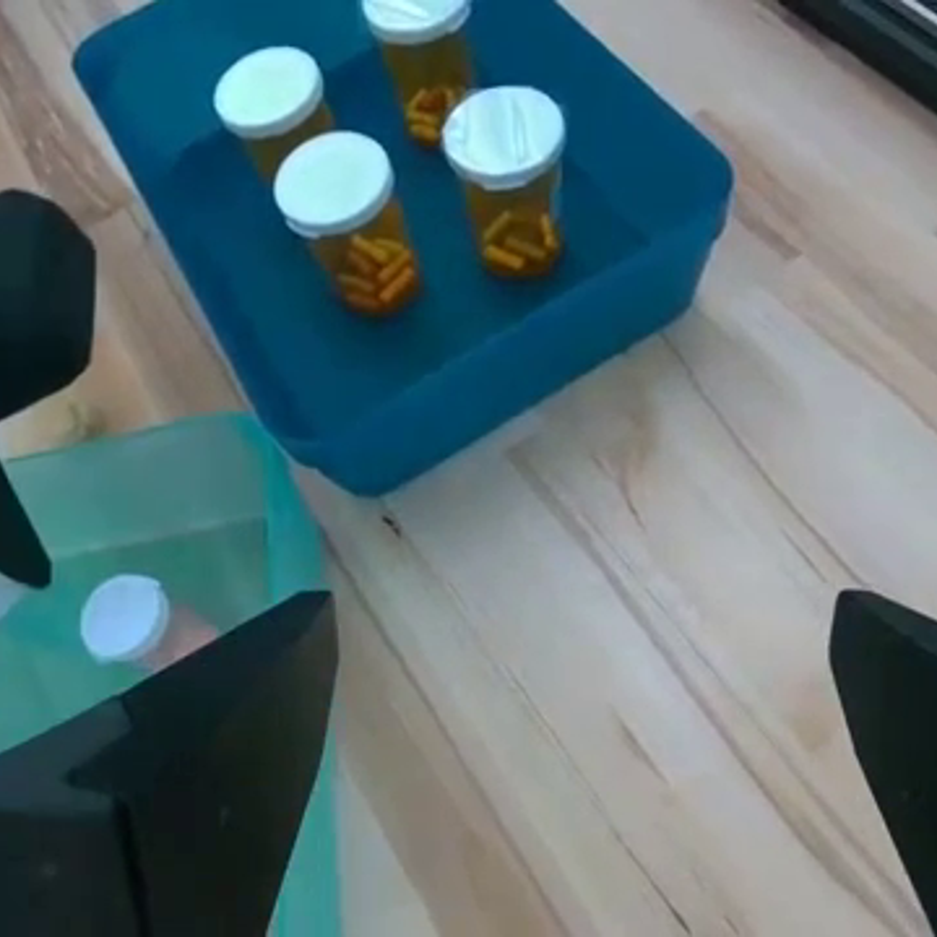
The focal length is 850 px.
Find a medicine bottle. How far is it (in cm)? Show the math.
Pixel: (334, 186)
Edges: (307, 144), (410, 298)
Apparent size = √((410 - 307)² + (298 - 144)²) = 185 px
Physical size ≈ 7.4 cm
Distance from the camera = focal length · physical size / apparent size = 850 · 7.4 / 185 = 34.0 cm
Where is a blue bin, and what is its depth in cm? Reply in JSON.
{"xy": [638, 204], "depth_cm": 36.1}
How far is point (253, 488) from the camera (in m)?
0.33
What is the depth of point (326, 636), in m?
0.10
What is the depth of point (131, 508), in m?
0.33
